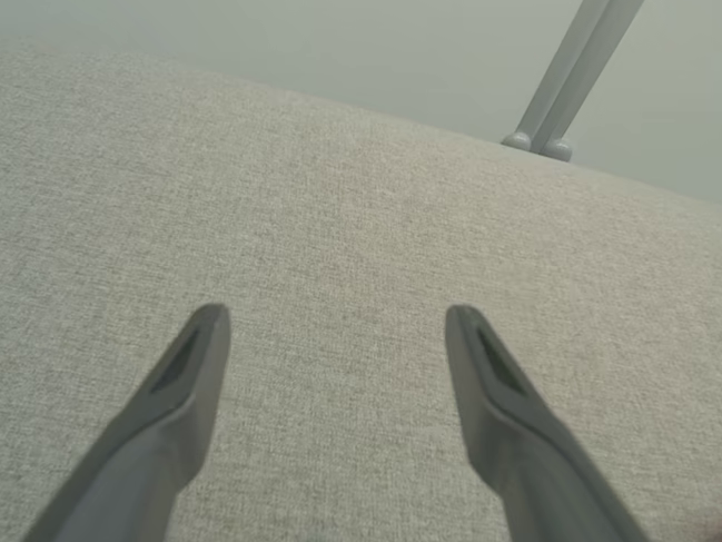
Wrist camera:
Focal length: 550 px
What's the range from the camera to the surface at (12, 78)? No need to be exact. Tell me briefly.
In this image, the depth of the surface at (12, 78) is roughly 11in.

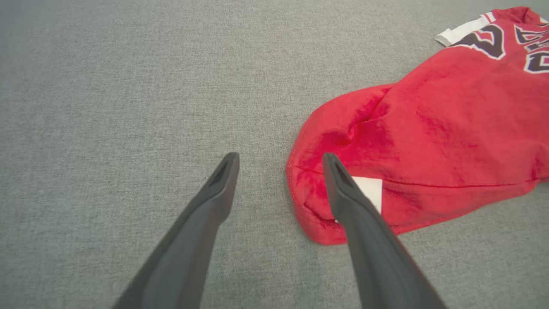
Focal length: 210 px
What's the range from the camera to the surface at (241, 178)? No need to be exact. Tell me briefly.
In this image, the depth of the surface at (241, 178) is roughly 6in.

